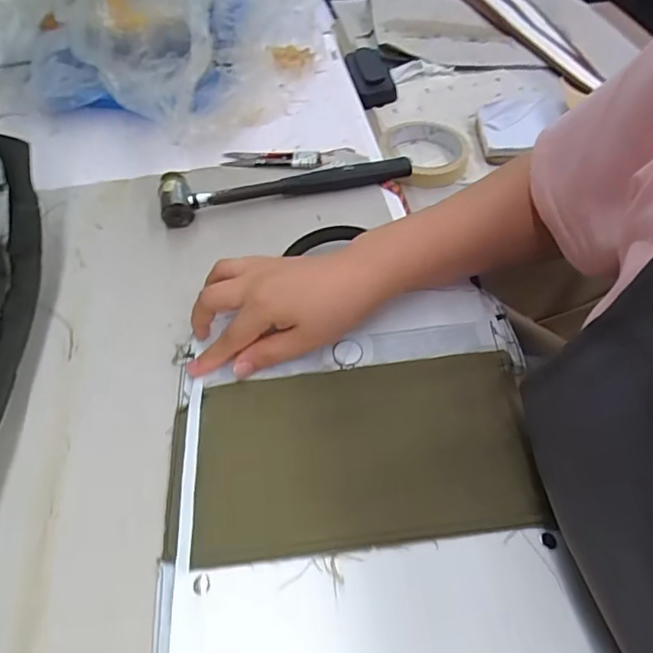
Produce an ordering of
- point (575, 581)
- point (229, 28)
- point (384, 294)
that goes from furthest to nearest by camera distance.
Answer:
point (229, 28)
point (384, 294)
point (575, 581)

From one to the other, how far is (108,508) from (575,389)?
11.05 inches

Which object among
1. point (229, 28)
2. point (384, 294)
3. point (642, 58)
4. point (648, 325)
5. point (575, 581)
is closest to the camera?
point (648, 325)

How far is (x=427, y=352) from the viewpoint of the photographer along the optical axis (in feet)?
1.256

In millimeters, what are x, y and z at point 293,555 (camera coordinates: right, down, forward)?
(-20, 135, 311)

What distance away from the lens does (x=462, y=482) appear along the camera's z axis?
32.0cm

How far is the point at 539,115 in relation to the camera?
0.587 m

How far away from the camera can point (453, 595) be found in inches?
11.66

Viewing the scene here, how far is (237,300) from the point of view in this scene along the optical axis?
1.230 feet

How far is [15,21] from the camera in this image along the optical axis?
1.841 feet

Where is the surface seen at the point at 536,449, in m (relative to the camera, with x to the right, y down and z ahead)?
(0.113, 0.066, 0.285)

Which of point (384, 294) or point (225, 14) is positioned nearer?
point (384, 294)

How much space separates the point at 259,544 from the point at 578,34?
0.934m

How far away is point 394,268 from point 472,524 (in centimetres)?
17.2

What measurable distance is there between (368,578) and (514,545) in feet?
0.287

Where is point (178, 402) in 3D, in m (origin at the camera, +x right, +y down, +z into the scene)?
(-0.107, 0.055, 0.381)

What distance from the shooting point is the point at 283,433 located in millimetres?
350

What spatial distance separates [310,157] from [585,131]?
289 millimetres

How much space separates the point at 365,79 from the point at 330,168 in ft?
0.585

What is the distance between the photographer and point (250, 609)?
29.7cm

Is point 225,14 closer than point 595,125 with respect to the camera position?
No

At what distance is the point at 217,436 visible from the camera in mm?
356
